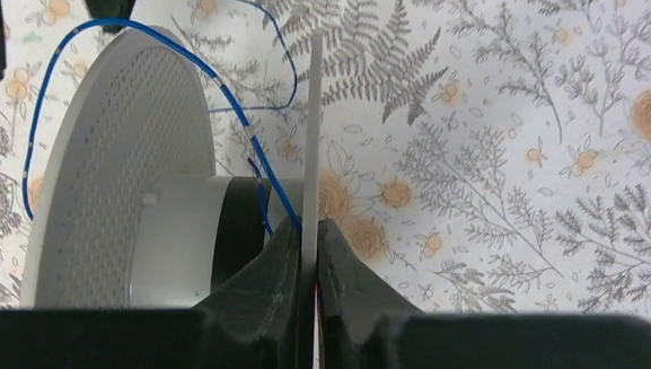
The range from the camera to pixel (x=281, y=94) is 33.1 centimeters.
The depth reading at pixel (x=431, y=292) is 35.8 centimeters.
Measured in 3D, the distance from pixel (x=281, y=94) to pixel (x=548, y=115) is 19.7 centimeters.
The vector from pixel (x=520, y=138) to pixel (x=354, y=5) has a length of 15.4 centimeters.
